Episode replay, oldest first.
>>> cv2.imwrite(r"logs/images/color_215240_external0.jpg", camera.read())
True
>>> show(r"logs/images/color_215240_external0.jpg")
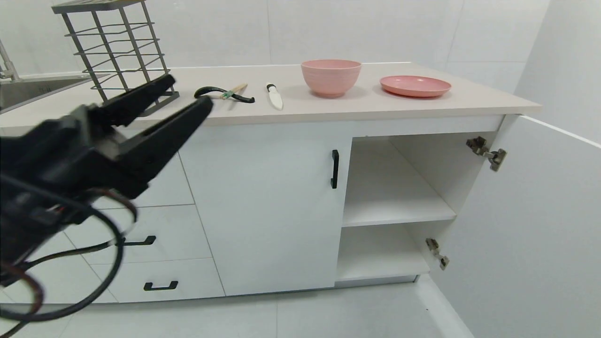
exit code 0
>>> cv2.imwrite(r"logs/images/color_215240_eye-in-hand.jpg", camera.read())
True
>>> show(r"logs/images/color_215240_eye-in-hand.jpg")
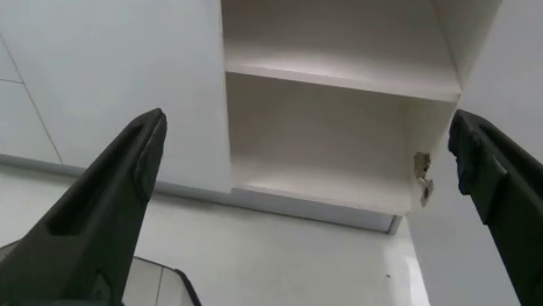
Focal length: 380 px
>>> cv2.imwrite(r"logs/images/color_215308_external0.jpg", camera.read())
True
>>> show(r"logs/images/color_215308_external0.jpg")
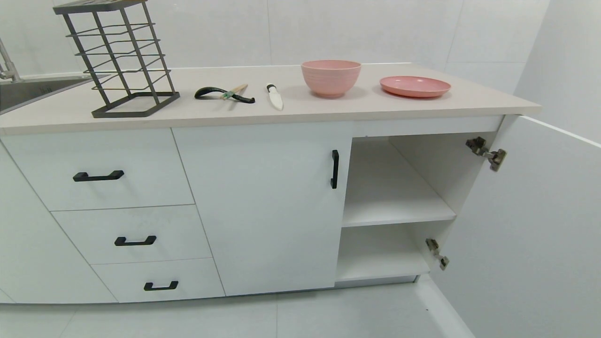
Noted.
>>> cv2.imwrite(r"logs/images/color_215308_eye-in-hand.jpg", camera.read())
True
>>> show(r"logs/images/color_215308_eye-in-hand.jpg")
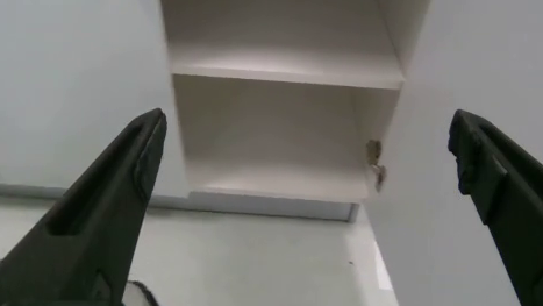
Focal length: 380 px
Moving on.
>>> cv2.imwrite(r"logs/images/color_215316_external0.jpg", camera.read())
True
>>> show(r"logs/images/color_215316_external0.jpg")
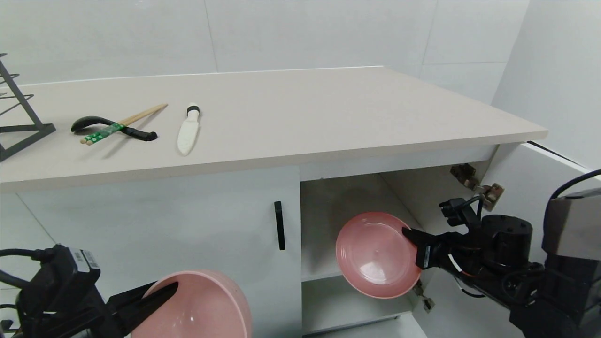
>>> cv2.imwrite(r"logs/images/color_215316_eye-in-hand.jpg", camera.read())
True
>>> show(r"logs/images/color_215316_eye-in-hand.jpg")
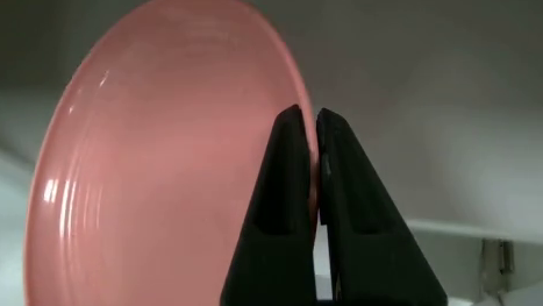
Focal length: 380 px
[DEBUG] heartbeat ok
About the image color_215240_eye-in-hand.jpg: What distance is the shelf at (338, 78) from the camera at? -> Around 57.3 cm.
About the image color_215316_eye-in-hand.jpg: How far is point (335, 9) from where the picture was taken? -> Point (335, 9) sits about 29.6 cm away.
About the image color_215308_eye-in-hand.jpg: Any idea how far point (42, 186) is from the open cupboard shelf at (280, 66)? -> Best guess: 56.5 cm.
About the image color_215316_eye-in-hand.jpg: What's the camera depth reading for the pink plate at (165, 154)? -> Roughly 17.3 cm.
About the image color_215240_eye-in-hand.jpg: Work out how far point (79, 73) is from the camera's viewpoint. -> Around 65.6 cm.
